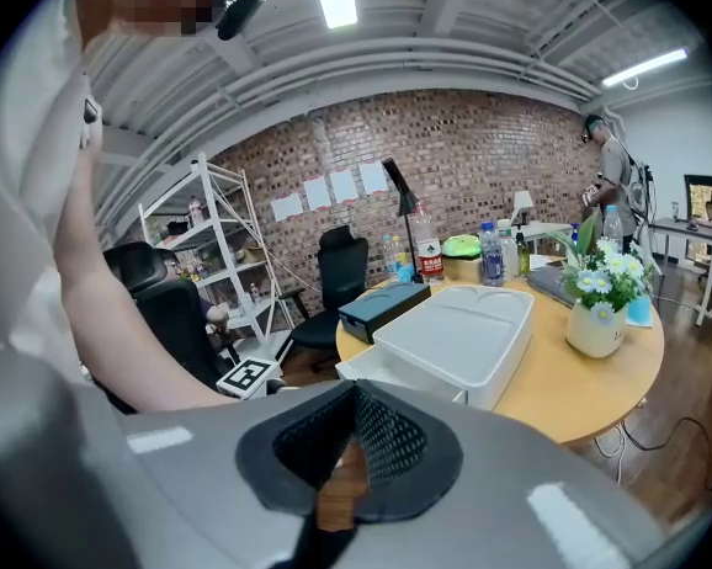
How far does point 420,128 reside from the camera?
1.505 meters

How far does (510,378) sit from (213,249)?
8.020ft

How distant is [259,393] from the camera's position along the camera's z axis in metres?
0.182

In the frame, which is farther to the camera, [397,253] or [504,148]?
[504,148]

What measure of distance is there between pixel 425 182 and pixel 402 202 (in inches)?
48.24

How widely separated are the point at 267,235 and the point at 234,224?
0.361 m

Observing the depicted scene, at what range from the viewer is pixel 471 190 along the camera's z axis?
1.647m

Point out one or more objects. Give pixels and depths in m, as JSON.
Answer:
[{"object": "box", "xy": [465, 329], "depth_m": 0.255}]

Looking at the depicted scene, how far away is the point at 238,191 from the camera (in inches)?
65.74

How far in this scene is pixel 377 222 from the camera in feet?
5.826

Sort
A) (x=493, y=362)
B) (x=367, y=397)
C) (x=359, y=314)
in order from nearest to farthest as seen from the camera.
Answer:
(x=367, y=397)
(x=493, y=362)
(x=359, y=314)

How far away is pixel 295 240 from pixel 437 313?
1.779m

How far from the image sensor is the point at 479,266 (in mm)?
568

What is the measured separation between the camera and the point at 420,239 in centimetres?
66.5

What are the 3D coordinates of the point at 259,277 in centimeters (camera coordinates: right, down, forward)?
(-105.5, -7.8, 188.9)

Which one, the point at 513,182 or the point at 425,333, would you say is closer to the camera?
the point at 425,333

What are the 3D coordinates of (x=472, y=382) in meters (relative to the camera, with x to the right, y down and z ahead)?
(0.123, 0.103, 0.163)

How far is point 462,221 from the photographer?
173.9cm
